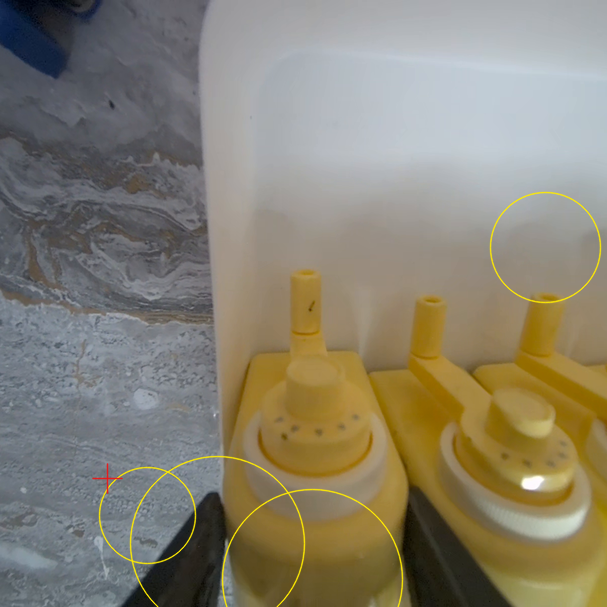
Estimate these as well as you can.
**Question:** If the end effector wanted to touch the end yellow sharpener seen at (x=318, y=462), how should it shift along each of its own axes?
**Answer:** right 0.0 inches; up 1.2 inches; back 0.5 inches

